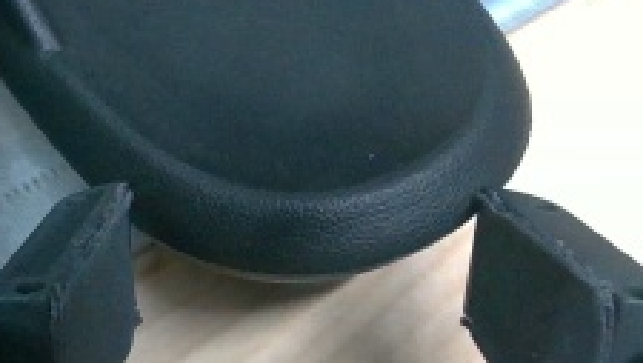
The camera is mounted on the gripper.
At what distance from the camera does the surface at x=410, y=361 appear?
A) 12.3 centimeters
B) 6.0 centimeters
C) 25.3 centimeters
A)
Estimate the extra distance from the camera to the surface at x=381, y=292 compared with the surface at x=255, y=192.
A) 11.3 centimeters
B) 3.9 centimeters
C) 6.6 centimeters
B)
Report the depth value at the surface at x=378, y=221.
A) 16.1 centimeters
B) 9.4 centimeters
B)
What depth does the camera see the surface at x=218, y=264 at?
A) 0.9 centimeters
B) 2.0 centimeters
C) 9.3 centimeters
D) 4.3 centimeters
C)
